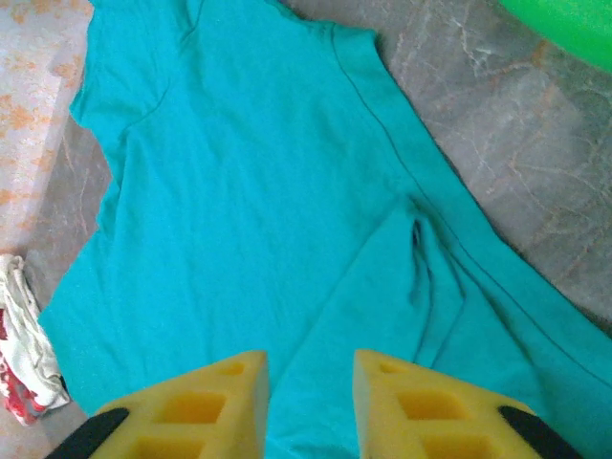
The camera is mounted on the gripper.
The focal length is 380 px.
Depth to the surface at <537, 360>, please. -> 149 millimetres.
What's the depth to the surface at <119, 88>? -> 293 millimetres.
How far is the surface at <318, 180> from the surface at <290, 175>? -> 20 millimetres.
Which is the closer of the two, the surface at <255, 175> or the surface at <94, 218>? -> The surface at <255, 175>.
